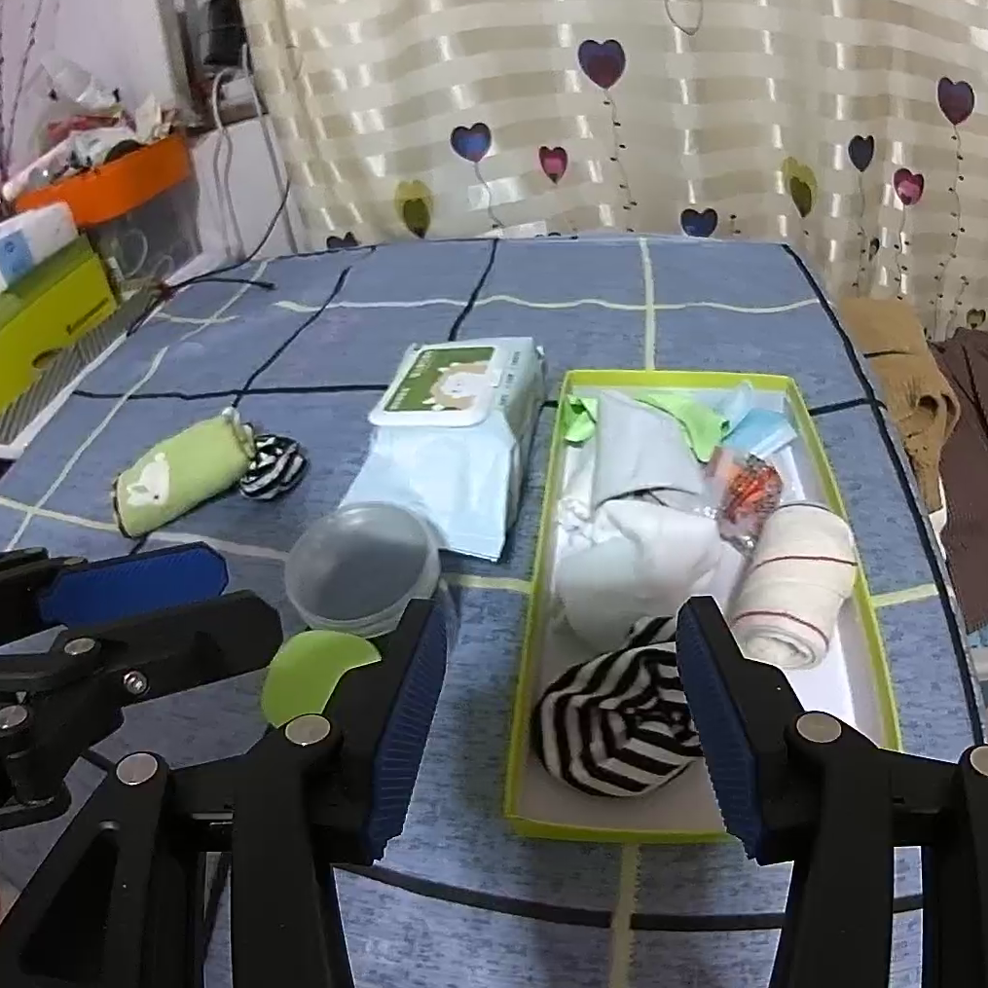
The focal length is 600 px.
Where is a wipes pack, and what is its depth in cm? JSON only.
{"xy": [457, 440], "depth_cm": 29.3}
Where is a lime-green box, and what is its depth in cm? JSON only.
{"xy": [535, 615], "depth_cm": 25.8}
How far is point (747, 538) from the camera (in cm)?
28.9
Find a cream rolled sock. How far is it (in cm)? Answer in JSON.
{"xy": [793, 586], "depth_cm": 23.7}
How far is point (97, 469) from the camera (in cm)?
40.0
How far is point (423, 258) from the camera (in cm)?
63.5
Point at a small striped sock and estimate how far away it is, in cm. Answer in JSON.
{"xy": [273, 469], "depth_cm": 34.8}
